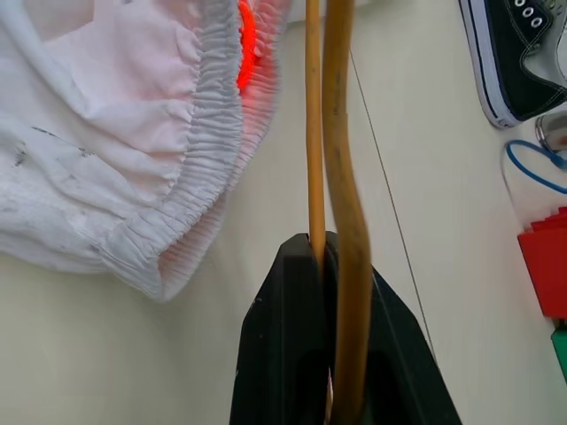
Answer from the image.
[request] Please verify whether the lens is less than 900mm from the surface at (532, 340).
[reply] Yes.
[request] i need the depth for the surface at (370, 178)
Tell me briefly.
[reply] Approximately 296mm.
[request] Can you tell how far the surface at (485, 121) is from the camera? Tell me briefly.
[reply] About 430mm.
[request] Has the surface at (188, 153) got more than 200mm of space between it and the camera?
[reply] No.
[request] distance from the surface at (198, 144) to the surface at (370, 178)? Tell me briefly.
[reply] Close to 211mm.
[request] distance from camera to the surface at (198, 144)? Answer in a sentence.
[reply] The depth is 112mm.
[request] Which of these two is further from the camera: the surface at (21, 144), the surface at (511, 32)? Answer in a sentence.
[reply] My answer is the surface at (511, 32).
